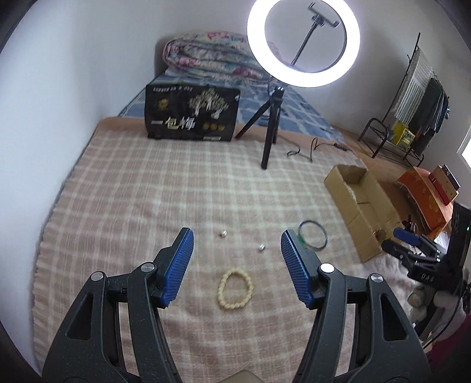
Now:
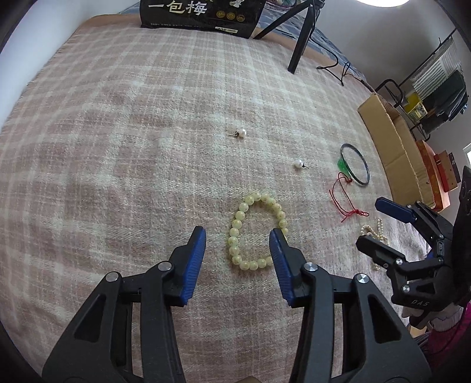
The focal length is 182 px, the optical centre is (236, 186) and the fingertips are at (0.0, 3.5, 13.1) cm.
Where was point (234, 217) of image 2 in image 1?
[220, 282]
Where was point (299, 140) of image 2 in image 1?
[263, 231]
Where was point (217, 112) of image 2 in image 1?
[208, 221]
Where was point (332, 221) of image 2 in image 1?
[287, 279]
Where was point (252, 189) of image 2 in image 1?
[230, 266]
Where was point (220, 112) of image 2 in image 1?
[210, 221]
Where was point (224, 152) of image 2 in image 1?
[213, 246]
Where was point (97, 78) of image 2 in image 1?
[128, 193]
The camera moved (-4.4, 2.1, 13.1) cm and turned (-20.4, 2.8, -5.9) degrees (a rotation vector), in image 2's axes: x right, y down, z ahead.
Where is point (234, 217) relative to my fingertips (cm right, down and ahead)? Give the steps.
Match in image 1: (220, 282)
Lens distortion: too large to triangulate
Depth: about 14.3 cm
Right of the camera = (x - centre x) * depth / focal length = (234 - 236) * 14.3 / 182 = -0.2 cm
Down from the camera = (y - centre y) * depth / focal length = (217 - 186) * 14.3 / 182 = 2.4 cm
Offset = (right, down, depth) - fingertips = (-0.2, 2.4, 14.3) - (0.0, 3.5, 13.1) = (-0.2, -1.1, 1.2) cm
Would the fingertips close on that exact spot? maybe
